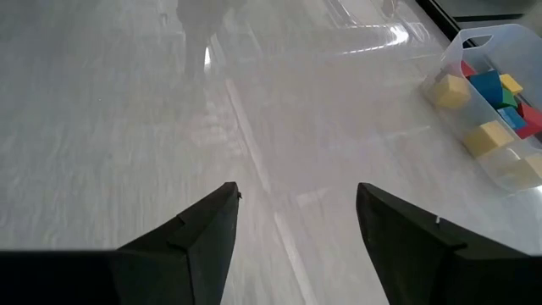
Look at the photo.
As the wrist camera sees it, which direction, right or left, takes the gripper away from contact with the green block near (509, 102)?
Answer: left
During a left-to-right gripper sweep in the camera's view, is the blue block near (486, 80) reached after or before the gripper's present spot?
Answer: after
